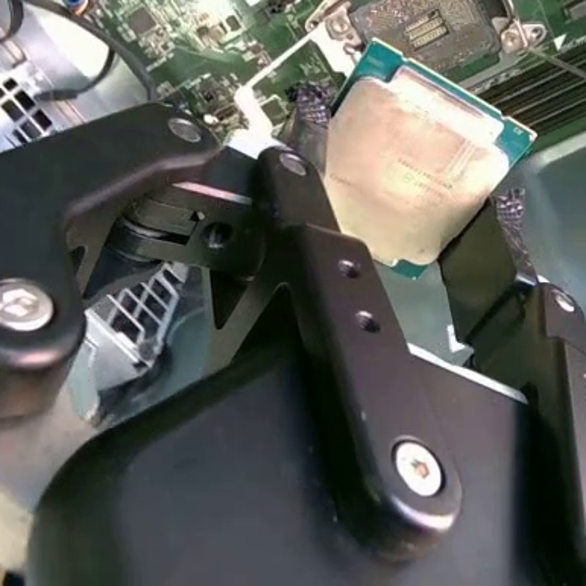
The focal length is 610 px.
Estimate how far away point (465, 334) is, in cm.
13.5
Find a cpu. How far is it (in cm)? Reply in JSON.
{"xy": [424, 154], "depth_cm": 14.0}
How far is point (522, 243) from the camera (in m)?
0.14
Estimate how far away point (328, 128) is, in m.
0.14
